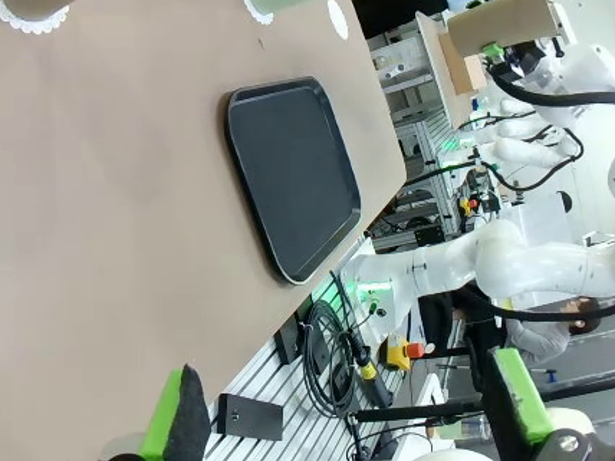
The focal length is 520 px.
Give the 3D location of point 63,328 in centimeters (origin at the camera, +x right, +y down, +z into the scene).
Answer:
(-18.4, 7.5, 35.9)

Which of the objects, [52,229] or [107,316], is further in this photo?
[107,316]

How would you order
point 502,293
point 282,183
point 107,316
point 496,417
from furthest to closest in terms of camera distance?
point 502,293 → point 282,183 → point 107,316 → point 496,417

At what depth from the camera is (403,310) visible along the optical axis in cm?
121.6

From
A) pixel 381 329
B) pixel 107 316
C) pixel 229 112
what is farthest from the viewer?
pixel 381 329

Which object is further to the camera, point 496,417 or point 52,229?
point 52,229

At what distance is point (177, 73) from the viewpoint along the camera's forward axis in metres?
0.54

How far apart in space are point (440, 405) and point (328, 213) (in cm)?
38.4

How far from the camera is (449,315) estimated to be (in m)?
2.60

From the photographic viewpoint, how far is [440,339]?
2.62 m

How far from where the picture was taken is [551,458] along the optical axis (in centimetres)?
8.4

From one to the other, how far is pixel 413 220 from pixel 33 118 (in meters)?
2.63

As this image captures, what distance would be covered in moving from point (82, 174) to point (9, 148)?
0.07m

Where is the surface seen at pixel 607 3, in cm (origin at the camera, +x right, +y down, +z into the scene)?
(290.4, -217.9, 408.8)

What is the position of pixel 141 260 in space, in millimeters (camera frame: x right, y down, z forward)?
(-149, 28, 448)

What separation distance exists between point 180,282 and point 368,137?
688 mm

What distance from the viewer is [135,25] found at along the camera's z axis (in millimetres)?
490

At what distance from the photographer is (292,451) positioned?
0.85m

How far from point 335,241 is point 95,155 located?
45.4 centimetres

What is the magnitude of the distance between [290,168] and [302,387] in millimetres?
421

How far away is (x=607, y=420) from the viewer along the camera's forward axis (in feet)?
11.24

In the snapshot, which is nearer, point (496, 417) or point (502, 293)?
point (496, 417)

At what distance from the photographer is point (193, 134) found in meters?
0.55
